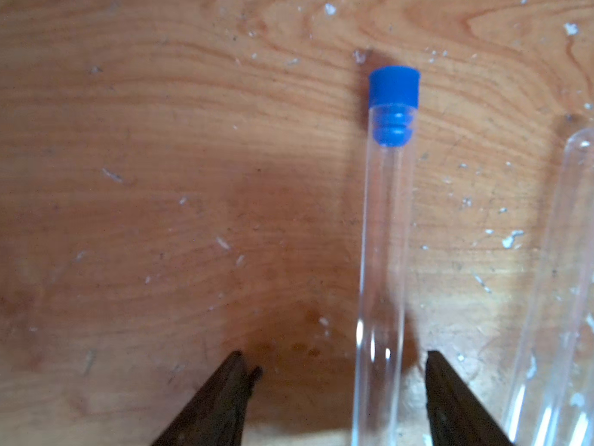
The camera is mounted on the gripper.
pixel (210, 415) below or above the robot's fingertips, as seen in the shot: below
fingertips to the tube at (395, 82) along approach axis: 3 centimeters
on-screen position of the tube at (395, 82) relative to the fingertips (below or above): above
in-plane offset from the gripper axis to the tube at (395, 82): 2 centimeters right, 8 centimeters up
